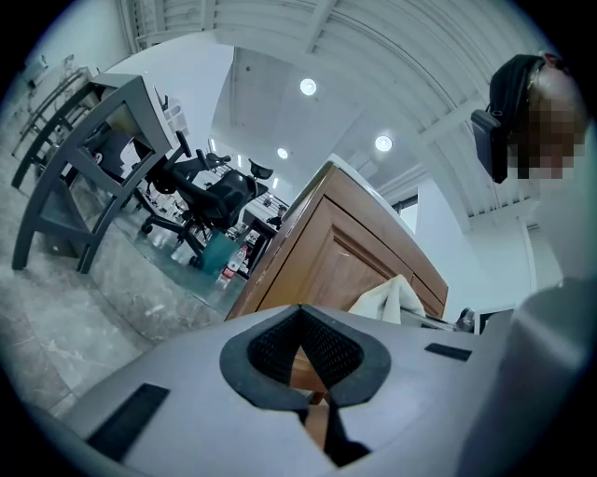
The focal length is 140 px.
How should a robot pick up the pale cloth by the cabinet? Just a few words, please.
Pinch a fold and lift gently.
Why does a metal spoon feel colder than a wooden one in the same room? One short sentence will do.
Metal conducts heat away from your hand faster than wood does.
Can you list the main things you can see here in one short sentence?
I can see a wooden cabinet, a pale cloth, black office chairs, a teal bin, a bottle, a grey-framed table, ceiling lights and a person wearing a headset.
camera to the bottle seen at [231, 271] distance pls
0.983 metres.
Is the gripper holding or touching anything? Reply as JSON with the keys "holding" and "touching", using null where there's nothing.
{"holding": null, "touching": null}
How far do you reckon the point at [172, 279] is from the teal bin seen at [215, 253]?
Close to 0.503 metres.
